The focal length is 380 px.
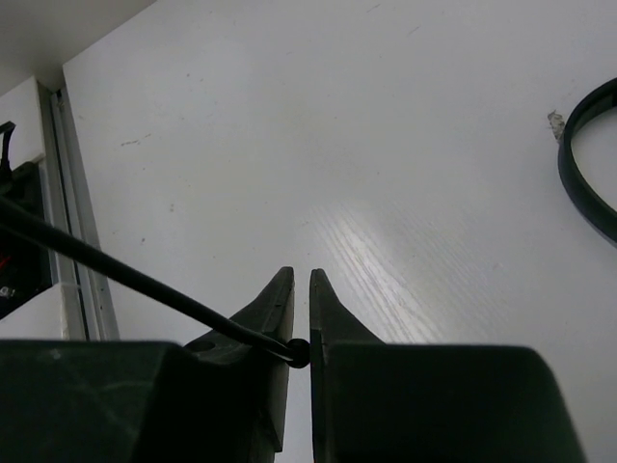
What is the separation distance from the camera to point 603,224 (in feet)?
0.762

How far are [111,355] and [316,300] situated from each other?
7.6 cm

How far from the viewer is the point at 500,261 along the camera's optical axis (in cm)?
25.1

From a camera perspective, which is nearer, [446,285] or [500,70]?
[446,285]

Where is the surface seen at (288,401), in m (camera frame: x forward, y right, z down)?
(0.087, -0.007, 0.040)

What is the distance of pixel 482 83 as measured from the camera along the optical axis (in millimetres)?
320

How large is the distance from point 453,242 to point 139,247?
0.279 m

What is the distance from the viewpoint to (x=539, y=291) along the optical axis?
0.772 ft

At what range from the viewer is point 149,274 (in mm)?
337

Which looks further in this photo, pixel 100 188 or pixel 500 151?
pixel 100 188

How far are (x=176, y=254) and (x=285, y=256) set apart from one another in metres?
0.106

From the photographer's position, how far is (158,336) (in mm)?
306

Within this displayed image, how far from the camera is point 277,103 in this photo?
0.386 meters

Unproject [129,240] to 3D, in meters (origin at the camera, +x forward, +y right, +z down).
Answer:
(0.364, -0.181, 0.011)

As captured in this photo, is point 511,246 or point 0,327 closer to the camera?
point 511,246

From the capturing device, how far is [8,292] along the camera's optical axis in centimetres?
36.7

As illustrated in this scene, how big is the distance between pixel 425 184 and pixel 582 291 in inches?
4.92

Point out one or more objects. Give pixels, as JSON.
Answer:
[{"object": "cable", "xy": [117, 271]}]
